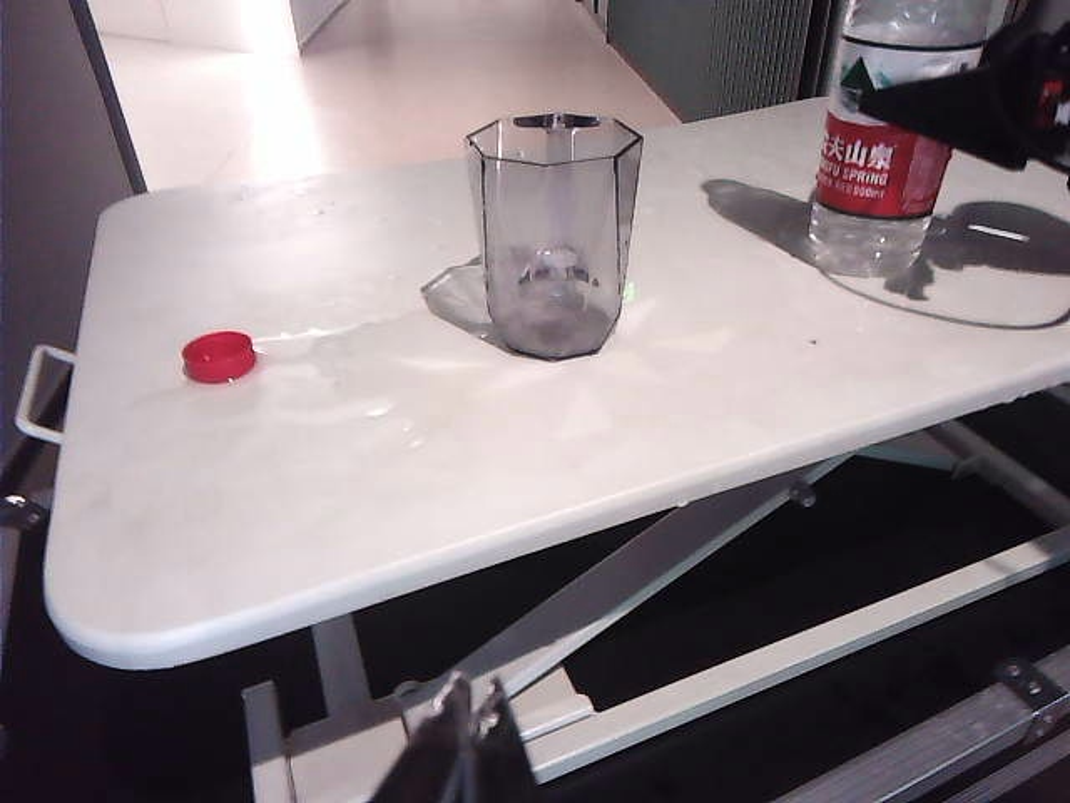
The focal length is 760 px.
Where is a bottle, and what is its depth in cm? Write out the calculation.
Position in the image: (878, 168)
Edges: (827, 119), (938, 142)
Size in pixels = √((938 - 827)² + (142 - 119)²) = 113 px
True size ≈ 6.0 cm
Distance = focal length × true size / size in pixels = 760 × 6.0 / 113 = 40.4 cm
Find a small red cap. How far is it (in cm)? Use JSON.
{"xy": [221, 355], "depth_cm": 38.0}
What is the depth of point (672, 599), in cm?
56.3
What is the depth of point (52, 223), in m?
1.836
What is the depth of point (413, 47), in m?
4.756
